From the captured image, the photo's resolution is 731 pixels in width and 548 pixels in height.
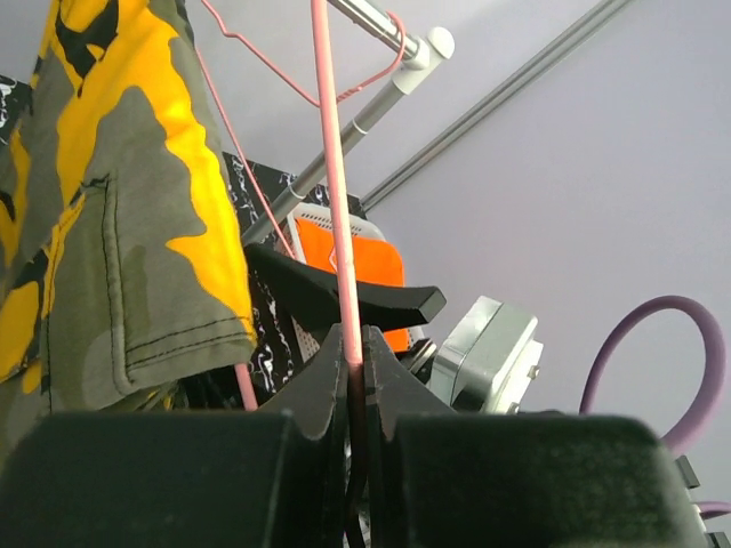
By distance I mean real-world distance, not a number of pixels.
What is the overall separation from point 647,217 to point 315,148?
659 millimetres

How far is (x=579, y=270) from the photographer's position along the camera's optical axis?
847 millimetres

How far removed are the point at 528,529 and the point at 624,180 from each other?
0.932 metres

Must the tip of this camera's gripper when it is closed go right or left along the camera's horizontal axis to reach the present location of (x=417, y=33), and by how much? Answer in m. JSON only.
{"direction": "right", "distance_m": 0.090}

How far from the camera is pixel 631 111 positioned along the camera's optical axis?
2.681 feet

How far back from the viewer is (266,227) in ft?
1.888

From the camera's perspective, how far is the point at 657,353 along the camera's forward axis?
2.478ft

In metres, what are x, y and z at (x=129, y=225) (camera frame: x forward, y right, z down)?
(0.205, -0.110, -0.024)

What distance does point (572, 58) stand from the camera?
2.936 ft

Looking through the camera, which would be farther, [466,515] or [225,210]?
[225,210]

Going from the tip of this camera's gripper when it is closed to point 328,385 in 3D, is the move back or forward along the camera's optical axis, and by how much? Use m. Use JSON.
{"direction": "back", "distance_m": 0.056}

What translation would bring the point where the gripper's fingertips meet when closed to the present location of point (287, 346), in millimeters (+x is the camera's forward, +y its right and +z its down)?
(597, -132, 95)

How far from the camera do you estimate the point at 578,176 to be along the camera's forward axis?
865mm

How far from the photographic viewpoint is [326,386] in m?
0.092

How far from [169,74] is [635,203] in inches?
32.14

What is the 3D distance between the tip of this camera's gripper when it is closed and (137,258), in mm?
115

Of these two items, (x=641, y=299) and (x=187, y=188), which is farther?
(x=641, y=299)

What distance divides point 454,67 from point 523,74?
0.171m

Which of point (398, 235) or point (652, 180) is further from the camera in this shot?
point (398, 235)

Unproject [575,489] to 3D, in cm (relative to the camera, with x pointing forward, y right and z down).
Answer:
(3.1, 1.5, 1.5)

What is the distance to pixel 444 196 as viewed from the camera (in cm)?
105.4

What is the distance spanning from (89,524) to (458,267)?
1009mm

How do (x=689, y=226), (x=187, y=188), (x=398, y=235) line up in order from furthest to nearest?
(x=398, y=235), (x=689, y=226), (x=187, y=188)

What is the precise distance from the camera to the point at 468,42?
83.3 centimetres

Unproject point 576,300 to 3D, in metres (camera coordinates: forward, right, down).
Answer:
(0.846, 0.399, 0.043)

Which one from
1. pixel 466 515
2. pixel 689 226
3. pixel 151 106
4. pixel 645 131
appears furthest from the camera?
pixel 645 131

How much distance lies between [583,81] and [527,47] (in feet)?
0.431
